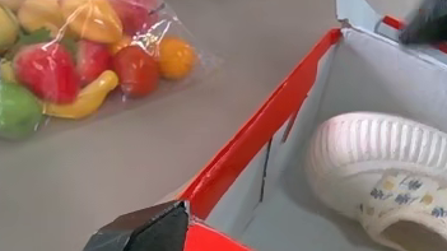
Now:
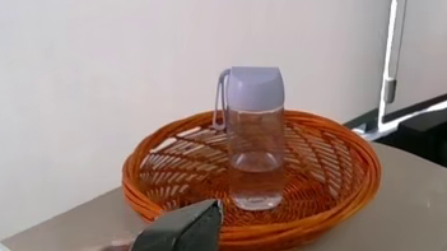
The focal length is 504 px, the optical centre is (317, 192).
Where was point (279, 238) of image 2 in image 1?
out of view
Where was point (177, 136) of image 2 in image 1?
out of view
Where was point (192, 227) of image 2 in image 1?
on the gripper
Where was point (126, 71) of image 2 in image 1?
out of view
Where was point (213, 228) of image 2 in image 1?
on the gripper
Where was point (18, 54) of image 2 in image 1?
out of view
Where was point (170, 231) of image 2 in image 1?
on the gripper
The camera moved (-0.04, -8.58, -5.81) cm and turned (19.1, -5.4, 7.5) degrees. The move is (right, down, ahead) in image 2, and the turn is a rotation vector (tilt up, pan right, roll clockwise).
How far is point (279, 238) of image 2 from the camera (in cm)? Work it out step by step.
Same point in image 1: out of view, so can't triangulate
Depth ≈ 42.3 cm
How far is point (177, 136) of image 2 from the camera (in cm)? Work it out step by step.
Same point in image 1: out of view, so can't triangulate
Depth ≈ 52.9 cm
